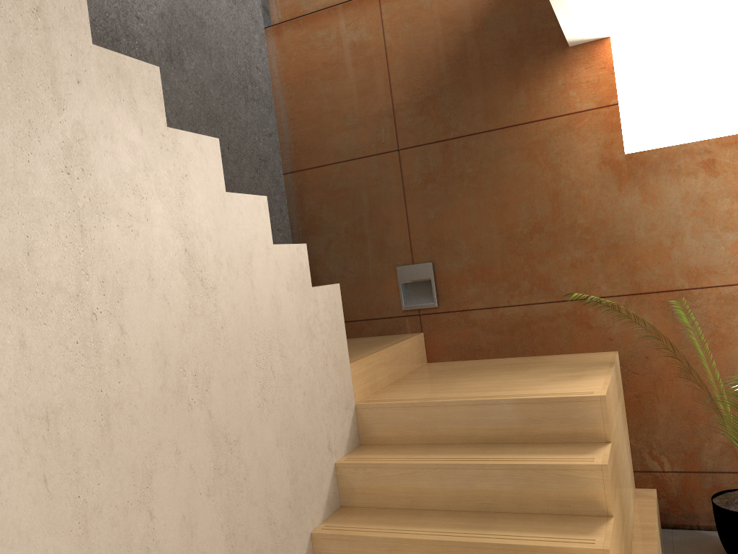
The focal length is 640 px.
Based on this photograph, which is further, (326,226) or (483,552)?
(326,226)

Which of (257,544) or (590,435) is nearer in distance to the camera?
(257,544)

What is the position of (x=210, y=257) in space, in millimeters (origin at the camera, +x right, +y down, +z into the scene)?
(-503, -63, 2023)

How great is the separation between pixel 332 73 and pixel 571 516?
111 inches

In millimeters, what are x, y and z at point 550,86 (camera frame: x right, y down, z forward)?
(961, -1002, 3374)

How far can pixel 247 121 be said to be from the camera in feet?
12.3

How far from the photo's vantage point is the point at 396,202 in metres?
3.76

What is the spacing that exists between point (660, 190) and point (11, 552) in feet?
10.0

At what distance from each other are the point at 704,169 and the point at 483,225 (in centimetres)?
112

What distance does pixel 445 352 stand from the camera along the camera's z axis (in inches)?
146

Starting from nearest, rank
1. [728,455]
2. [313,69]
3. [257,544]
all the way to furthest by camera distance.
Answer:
[257,544]
[728,455]
[313,69]

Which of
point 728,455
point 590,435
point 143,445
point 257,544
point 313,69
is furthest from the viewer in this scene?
point 313,69

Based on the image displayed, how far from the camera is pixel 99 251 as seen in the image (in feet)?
5.32

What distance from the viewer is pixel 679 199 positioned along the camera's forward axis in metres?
3.16

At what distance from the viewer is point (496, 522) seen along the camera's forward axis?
2255mm

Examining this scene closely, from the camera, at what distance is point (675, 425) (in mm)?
3228

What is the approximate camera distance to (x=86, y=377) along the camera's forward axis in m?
1.54

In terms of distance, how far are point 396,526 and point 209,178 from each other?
4.59 ft

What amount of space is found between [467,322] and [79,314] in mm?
2443

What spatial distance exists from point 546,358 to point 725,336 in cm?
85

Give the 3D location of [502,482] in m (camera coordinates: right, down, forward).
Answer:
(0.49, 0.75, 2.33)

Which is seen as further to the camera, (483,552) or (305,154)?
(305,154)

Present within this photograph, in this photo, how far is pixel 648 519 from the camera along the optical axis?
116 inches
